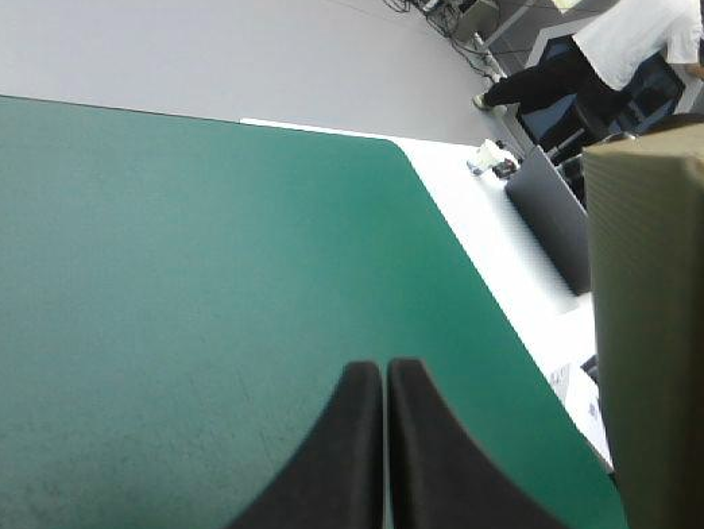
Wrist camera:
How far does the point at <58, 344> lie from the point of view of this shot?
Approximately 46.3 cm.

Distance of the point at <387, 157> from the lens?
Approximately 95.6 cm.

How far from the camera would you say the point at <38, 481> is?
Approximately 41.2 cm.

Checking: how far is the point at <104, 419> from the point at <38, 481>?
Approximately 5.7 cm.

